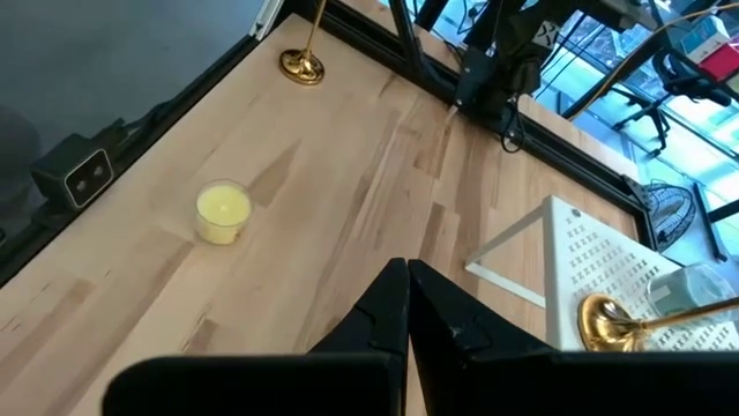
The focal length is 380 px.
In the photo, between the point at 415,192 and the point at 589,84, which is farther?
the point at 589,84

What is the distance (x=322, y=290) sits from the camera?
1.259 ft

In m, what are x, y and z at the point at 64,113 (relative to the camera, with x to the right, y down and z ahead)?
(-1.037, -0.314, 1.227)

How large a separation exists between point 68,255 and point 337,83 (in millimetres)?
393

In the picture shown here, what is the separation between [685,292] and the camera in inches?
12.37

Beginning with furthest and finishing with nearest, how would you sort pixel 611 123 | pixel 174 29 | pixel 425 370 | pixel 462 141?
1. pixel 611 123
2. pixel 174 29
3. pixel 462 141
4. pixel 425 370

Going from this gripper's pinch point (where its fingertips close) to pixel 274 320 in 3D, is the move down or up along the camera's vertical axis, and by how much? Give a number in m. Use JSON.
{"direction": "down", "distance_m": 0.086}

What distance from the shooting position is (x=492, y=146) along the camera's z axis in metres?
0.642

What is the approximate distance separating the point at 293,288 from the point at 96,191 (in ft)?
0.645

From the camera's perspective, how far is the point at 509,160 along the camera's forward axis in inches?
25.32

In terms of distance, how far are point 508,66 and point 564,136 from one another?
25.7 cm

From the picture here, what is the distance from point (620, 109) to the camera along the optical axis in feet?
10.651

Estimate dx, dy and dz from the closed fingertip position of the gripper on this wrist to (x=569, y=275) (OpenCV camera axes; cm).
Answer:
(15.2, 3.8, 20.4)

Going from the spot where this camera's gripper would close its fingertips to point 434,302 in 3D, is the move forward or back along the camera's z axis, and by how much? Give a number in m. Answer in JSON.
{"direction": "back", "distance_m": 0.033}

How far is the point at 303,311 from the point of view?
364mm

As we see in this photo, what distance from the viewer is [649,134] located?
3.207 meters

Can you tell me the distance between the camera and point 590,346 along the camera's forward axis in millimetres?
276

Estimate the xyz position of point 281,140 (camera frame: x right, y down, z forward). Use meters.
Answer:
(-0.118, -0.084, 0.463)

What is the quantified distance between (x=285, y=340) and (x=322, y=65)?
1.313 ft

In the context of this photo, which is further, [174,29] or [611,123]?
[611,123]

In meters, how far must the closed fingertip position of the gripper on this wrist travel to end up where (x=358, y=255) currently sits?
0.317

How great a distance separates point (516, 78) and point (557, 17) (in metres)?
0.095

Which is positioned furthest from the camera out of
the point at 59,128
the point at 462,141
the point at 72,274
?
the point at 59,128

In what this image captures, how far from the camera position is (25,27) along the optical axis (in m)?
1.338

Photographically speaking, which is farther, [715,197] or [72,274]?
[715,197]

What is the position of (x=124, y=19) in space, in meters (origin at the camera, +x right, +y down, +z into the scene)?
(-1.048, -0.786, 1.534)

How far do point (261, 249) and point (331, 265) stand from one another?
2.96 inches
